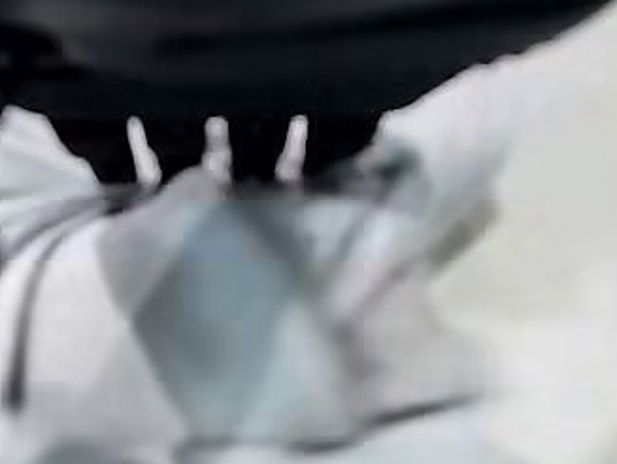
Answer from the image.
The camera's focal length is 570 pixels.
Query: Find the distance between the surface at (108, 36) and the camera. (in mm)
Result: About 61 millimeters from the camera.
Query: Say the depth of the surface at (104, 97). (in mm)
Result: It's 78 millimeters away.
Query: distance from camera to the surface at (106, 36), in mm?
Result: It's roughly 61 millimeters from the lens.
Query: What's the camera depth reading for the surface at (180, 183), in mm?
Result: Depth: 163 millimeters.
Query: Depth of the surface at (110, 397) from the viewer, in mm?
Result: It's roughly 150 millimeters from the lens.
Query: Can you tell if the surface at (353, 36) is closer to the camera than the surface at (202, 125)? (Y/N)
Result: Y.
